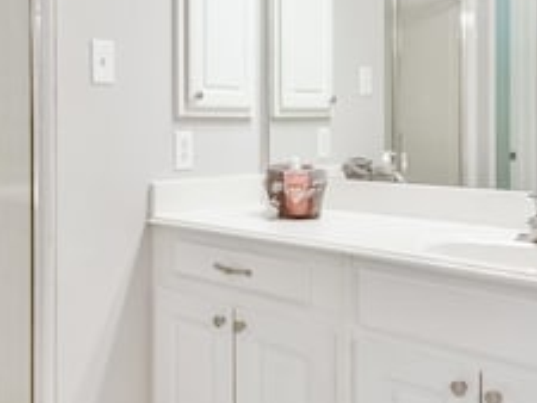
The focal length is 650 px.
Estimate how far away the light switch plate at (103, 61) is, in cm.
177.9
